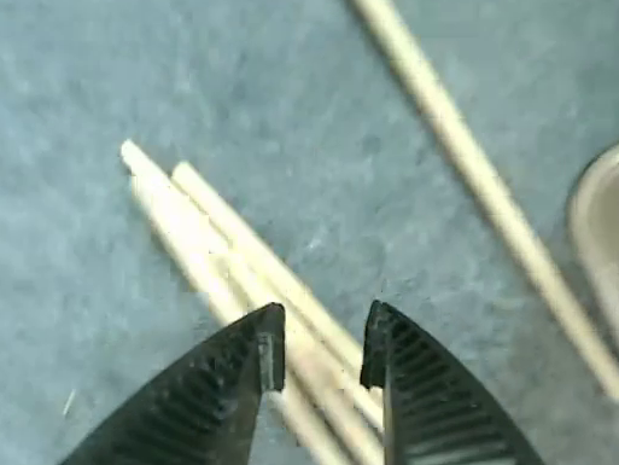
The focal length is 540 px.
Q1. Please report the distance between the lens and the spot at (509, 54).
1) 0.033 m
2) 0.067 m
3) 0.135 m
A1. 3)

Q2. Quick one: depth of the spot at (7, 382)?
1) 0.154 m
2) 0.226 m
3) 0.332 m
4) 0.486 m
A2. 1)

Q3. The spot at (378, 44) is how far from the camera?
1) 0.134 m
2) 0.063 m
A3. 1)

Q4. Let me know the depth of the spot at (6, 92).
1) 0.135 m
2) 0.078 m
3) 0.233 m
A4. 1)

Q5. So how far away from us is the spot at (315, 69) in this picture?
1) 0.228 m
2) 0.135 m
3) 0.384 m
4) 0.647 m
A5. 2)

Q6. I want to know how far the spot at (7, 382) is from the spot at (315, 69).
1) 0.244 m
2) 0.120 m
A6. 2)

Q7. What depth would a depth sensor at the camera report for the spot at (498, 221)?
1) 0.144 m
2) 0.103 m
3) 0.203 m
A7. 1)

